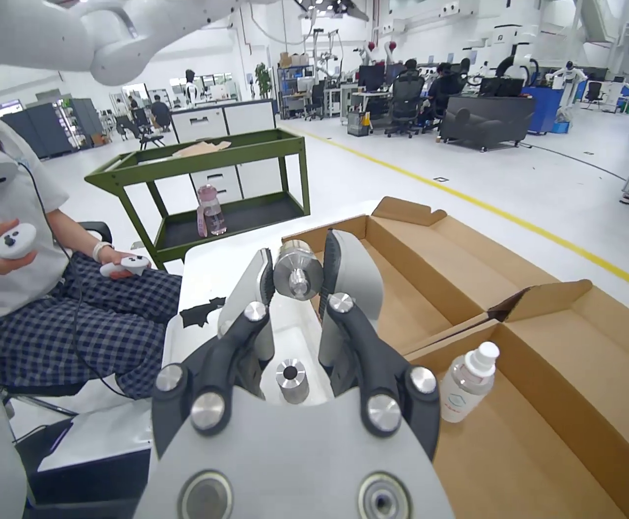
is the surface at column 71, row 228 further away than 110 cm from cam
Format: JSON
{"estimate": false}

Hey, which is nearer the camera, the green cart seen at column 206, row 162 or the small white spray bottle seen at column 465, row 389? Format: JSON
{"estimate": "small white spray bottle"}

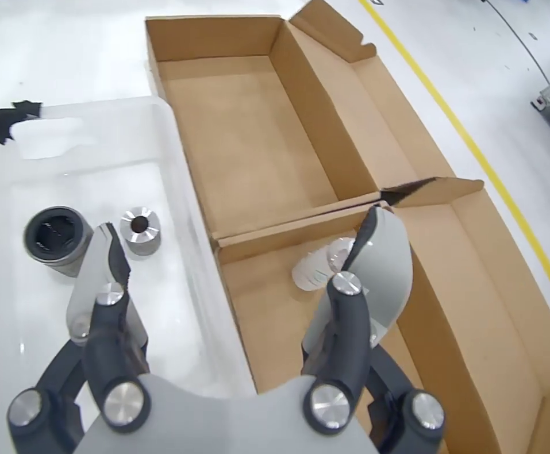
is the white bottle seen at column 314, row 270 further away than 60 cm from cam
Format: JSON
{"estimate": false}

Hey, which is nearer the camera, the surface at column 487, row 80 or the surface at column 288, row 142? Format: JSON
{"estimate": "surface at column 288, row 142"}

